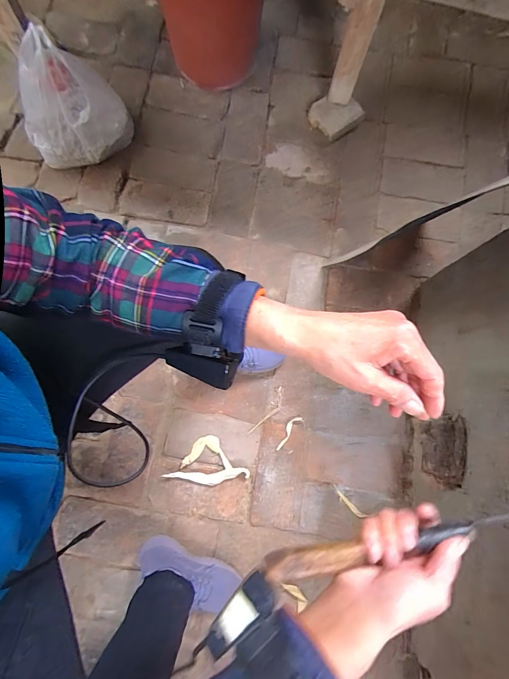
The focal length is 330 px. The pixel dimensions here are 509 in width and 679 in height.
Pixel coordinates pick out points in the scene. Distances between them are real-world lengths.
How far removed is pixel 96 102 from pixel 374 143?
0.769 metres

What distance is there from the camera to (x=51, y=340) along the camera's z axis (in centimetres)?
34.8

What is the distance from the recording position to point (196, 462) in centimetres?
77.4

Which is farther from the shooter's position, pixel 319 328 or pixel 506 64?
pixel 506 64

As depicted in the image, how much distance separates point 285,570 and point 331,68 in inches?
47.88

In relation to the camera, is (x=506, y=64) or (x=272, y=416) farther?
(x=506, y=64)

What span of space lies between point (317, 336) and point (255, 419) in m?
0.585

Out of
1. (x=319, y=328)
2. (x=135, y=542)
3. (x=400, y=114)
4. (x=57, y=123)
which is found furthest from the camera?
(x=400, y=114)

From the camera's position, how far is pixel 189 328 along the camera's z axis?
0.958 ft

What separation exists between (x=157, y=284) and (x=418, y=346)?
0.216 metres

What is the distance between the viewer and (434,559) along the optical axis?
0.290 m

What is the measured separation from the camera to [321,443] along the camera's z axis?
808mm

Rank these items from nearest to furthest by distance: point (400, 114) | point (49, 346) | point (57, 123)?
point (49, 346) < point (57, 123) < point (400, 114)

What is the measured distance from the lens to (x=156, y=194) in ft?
3.026

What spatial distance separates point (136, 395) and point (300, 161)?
0.803 metres

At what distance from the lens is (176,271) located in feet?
0.938

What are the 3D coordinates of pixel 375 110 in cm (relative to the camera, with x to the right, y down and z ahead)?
(37.5, -70.9, 101.6)

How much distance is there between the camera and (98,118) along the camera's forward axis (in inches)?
32.03

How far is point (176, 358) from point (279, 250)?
0.652m

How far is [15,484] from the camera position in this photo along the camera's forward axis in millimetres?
263

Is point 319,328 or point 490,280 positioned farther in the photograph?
point 490,280

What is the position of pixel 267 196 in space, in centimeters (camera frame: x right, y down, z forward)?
(3.7, -41.3, 95.0)

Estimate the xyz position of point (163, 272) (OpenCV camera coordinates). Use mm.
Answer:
(-79, -58, 284)
